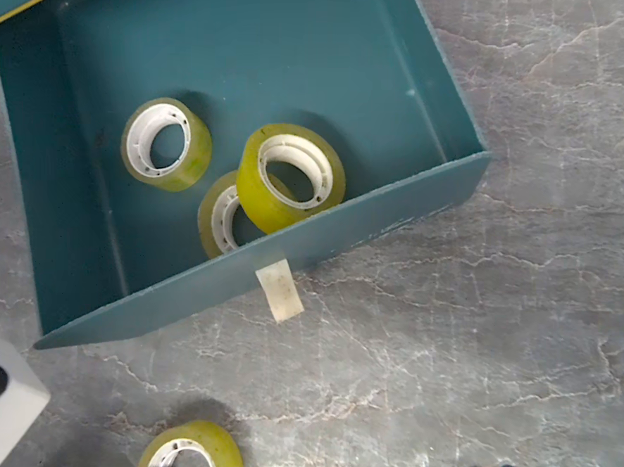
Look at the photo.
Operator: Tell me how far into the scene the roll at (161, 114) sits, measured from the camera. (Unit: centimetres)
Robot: 24.6
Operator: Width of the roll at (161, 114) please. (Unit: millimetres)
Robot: 46
